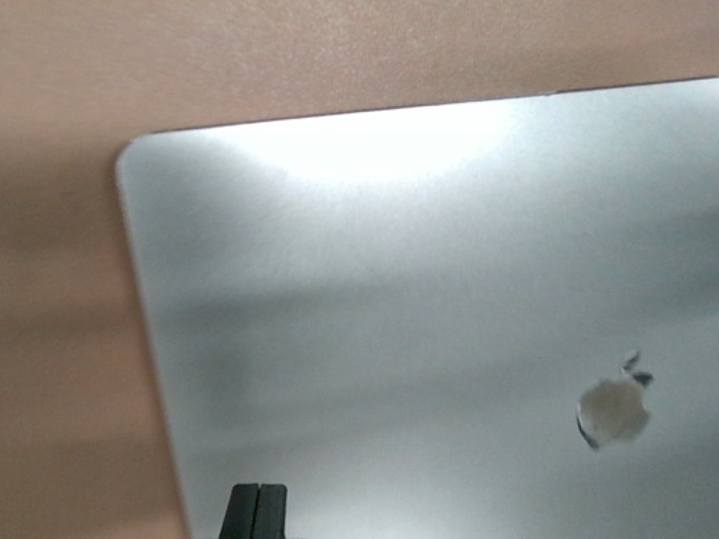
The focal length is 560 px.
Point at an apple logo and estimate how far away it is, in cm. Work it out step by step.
Pixel: (613, 410)
Endpoints: (583, 436), (651, 382)
Span in pixels = √((651 - 583)² + (436 - 382)²) = 87 px
Real span ≈ 3.2 cm
Distance from the camera = focal length · real span / span in pixels = 560 · 3.2 / 87 = 20.6 cm
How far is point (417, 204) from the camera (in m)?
0.166
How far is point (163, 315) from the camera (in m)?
0.163
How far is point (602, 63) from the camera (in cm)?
16.7
